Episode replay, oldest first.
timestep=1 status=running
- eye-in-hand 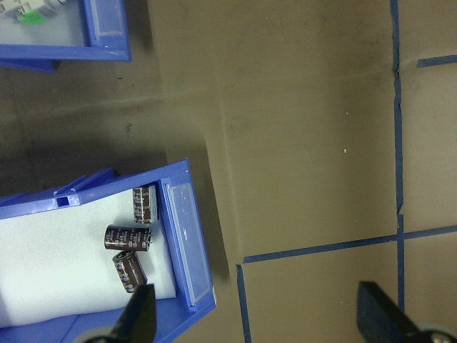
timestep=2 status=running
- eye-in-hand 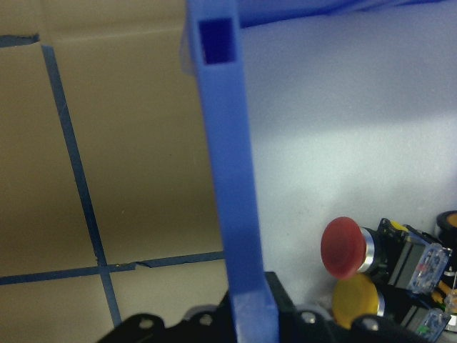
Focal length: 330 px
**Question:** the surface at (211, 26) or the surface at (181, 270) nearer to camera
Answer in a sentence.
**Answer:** Between the surface at (211, 26) and the surface at (181, 270), the one more in the foreground is the surface at (211, 26).

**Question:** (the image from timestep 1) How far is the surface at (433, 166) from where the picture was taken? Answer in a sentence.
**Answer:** The z-distance from the camera to the surface at (433, 166) is 45.7 cm.

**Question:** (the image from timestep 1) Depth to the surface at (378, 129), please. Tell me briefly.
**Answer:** The surface at (378, 129) sits 44.3 cm from the camera.

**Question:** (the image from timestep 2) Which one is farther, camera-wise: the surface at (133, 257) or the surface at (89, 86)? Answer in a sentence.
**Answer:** Measured from the camera, the farther of the surface at (133, 257) and the surface at (89, 86) is the surface at (133, 257).

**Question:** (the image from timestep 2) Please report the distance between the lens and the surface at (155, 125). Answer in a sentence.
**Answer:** The distance from the camera to the surface at (155, 125) comes out to 31.9 cm.

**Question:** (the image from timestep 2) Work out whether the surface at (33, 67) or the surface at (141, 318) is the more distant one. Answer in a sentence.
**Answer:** In terms of distance to the camera, between the surface at (33, 67) and the surface at (141, 318) the larger belongs to the surface at (33, 67).

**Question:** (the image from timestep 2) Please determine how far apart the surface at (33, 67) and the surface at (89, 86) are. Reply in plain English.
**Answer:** Straight-line distance, the surface at (33, 67) to the surface at (89, 86): 5.1 cm.

